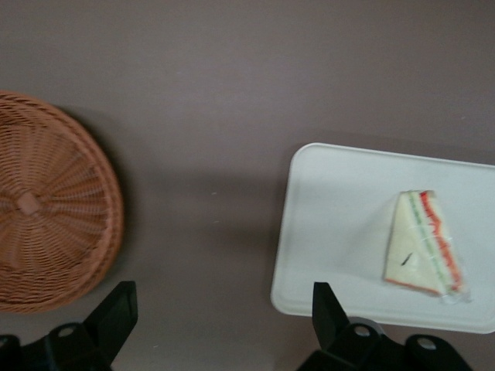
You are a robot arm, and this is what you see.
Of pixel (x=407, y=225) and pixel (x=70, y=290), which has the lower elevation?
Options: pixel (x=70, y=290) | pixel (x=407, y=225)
pixel (x=407, y=225)
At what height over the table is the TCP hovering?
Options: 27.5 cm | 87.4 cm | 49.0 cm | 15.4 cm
27.5 cm
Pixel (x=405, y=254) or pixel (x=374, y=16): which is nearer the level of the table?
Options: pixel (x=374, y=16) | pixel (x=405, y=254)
pixel (x=374, y=16)
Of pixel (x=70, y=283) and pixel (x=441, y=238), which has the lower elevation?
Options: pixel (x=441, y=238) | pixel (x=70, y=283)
pixel (x=70, y=283)
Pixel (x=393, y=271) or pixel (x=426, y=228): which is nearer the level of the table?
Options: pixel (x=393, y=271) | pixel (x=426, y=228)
pixel (x=393, y=271)
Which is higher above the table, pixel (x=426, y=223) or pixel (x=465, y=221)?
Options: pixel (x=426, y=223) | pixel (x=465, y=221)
pixel (x=426, y=223)
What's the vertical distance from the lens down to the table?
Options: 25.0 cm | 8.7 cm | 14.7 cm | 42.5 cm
42.5 cm
